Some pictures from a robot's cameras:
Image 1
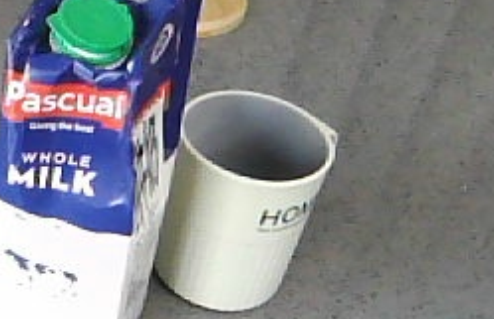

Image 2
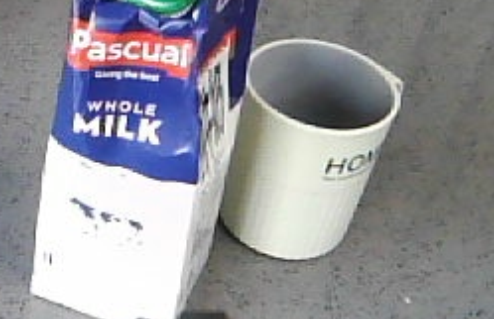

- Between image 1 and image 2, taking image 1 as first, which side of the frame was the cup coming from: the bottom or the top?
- The bottom
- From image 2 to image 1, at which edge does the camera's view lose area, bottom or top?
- Bottom
